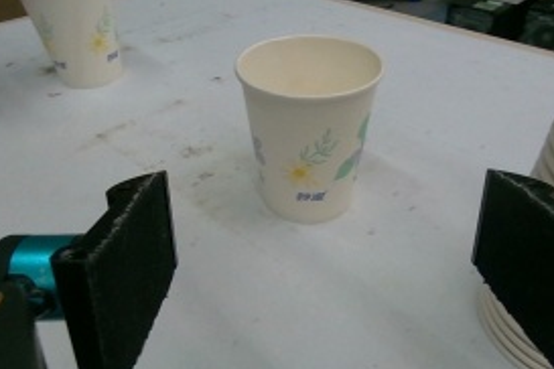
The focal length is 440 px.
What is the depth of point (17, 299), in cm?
6.7
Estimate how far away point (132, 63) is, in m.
0.415
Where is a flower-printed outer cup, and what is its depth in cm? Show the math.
Position in the image: (67, 5)
Edges: (39, 35), (115, 24)
Size in pixels = √((115 − 39)² + (35 − 24)²) = 77 px
True size ≈ 5.9 cm
Distance from the camera = focal length × true size / size in pixels = 440 × 5.9 / 77 = 33.7 cm
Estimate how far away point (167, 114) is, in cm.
33.8
